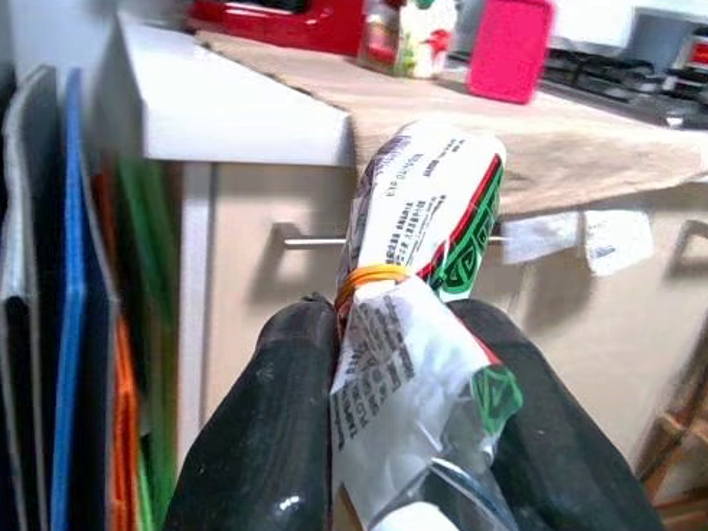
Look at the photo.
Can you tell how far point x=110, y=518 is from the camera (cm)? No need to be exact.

It's 36 cm away.

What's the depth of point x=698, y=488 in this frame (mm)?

Point x=698, y=488 sits about 846 mm away.

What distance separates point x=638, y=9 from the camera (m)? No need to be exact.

Looks like 0.83 m.

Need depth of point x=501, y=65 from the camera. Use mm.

It's about 551 mm away.

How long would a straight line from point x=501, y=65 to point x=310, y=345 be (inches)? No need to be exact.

Estimated: 21 in.

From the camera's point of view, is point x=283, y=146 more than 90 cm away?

no

